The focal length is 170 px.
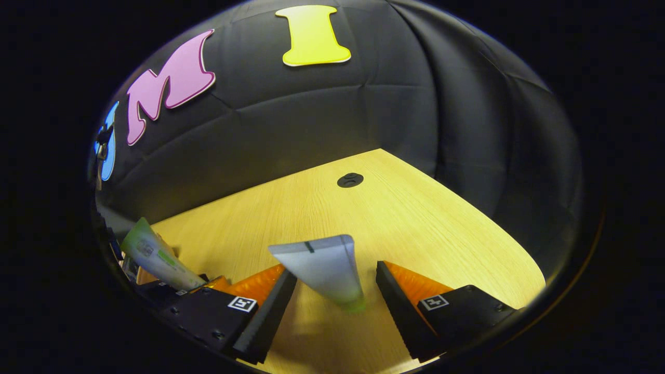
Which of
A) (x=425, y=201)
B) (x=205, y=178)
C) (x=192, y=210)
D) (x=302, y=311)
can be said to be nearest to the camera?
(x=302, y=311)

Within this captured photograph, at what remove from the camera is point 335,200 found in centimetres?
29.5

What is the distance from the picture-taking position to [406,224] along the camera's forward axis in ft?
0.670

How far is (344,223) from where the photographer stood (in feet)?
0.778

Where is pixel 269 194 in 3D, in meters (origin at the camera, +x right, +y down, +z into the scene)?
(-0.149, 0.007, 0.372)

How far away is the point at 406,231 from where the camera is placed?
0.193 meters

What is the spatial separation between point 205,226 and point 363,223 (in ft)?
1.203

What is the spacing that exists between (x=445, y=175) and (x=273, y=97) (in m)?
0.623

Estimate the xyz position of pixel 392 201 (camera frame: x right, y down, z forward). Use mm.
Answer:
(95, 18, 253)

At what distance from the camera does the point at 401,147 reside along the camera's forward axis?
48.3 centimetres

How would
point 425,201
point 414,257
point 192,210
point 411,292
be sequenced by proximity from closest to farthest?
point 411,292 < point 414,257 < point 425,201 < point 192,210

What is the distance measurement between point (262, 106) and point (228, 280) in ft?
1.274

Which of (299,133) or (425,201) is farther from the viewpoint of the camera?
(299,133)

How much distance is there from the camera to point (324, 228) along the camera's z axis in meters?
0.237

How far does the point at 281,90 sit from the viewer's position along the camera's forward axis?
0.972 feet

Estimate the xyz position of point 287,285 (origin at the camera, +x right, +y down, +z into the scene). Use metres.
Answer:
(-0.036, 0.085, 0.110)

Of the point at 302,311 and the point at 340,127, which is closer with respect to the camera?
the point at 302,311

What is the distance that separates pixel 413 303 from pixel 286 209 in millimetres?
276

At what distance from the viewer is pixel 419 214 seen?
0.694 feet

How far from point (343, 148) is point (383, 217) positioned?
0.925 feet

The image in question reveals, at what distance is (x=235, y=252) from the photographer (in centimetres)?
22.5

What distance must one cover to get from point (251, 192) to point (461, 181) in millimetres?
676

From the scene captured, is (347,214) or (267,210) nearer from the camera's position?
(347,214)
